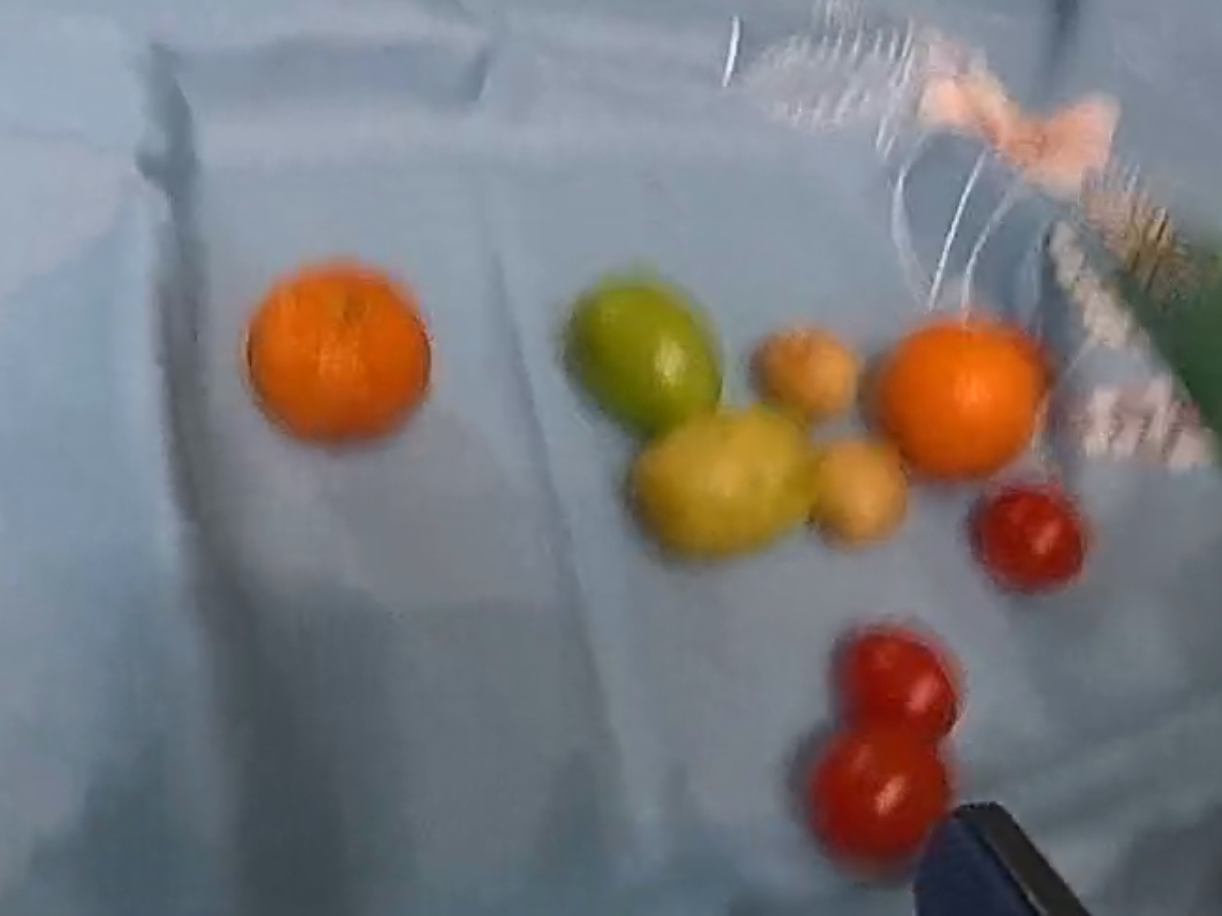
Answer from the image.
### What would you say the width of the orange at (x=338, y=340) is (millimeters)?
41 millimeters.

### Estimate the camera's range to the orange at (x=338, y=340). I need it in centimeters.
24.7 centimeters.

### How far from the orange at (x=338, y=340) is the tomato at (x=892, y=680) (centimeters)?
14.1 centimeters.

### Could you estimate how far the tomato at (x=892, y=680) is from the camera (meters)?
0.233 meters.

